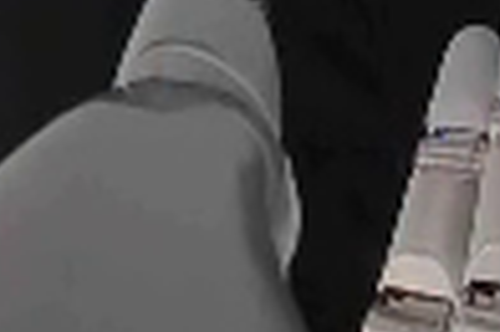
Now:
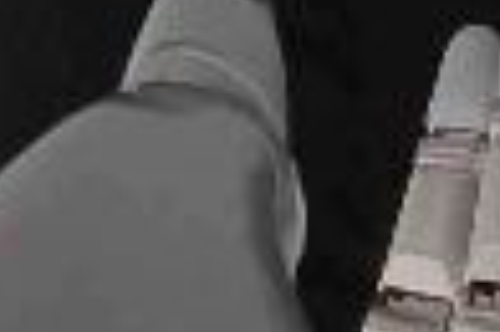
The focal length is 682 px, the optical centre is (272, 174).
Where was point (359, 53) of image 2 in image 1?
[382, 60]
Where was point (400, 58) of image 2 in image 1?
[408, 59]
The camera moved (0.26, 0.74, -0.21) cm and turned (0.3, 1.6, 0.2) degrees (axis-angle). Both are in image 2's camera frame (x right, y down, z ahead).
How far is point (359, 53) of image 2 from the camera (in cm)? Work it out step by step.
Same point in image 1: (382, 60)
Lens distortion: too large to triangulate
Depth ≈ 53.4 cm
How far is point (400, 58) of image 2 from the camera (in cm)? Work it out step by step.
Same point in image 1: (408, 59)
Lens distortion: too large to triangulate
Depth ≈ 50.9 cm
